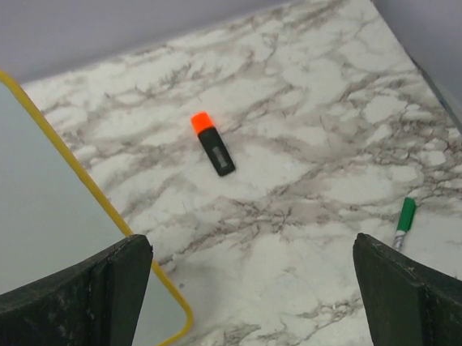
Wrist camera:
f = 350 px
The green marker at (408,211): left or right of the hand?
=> right
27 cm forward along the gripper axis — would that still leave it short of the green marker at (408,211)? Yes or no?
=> no
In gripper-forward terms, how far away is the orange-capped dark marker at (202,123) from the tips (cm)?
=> 30.8 cm
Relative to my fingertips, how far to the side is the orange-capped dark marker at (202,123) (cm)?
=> left by 7.8 cm
